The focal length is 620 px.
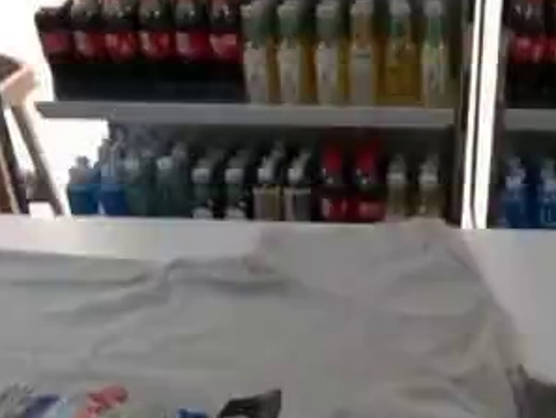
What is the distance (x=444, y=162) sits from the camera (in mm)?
1388

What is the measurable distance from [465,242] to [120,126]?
1.332m

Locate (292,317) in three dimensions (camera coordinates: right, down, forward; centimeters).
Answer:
(1.1, 7.7, 44.3)

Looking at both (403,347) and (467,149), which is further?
(467,149)

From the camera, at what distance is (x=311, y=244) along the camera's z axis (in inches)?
21.64

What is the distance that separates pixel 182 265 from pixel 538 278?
0.948ft

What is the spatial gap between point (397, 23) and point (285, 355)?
966mm

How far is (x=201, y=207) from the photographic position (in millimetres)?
1443

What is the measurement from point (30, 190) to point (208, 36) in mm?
750

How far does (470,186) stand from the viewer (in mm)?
1182

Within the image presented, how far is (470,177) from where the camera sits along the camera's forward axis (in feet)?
3.846

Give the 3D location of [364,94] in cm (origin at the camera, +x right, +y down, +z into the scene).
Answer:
(17.9, -23.2, 128.1)

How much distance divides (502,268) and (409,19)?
33.41 inches

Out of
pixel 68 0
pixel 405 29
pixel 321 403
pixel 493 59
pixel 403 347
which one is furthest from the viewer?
pixel 68 0

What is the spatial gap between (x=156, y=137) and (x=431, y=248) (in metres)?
1.182

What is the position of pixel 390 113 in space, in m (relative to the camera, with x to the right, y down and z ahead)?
(0.229, -0.193, 1.258)

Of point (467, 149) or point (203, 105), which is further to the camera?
point (203, 105)

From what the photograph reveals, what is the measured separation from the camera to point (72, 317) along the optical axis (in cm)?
47.1

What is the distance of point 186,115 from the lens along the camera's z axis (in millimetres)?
1364

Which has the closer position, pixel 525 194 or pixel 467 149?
pixel 467 149

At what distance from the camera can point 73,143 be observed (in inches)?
82.31

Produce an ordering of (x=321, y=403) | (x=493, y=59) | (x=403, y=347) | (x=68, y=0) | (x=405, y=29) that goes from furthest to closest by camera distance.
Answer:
(x=68, y=0) > (x=405, y=29) > (x=493, y=59) > (x=403, y=347) > (x=321, y=403)

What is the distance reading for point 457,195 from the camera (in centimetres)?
120.9
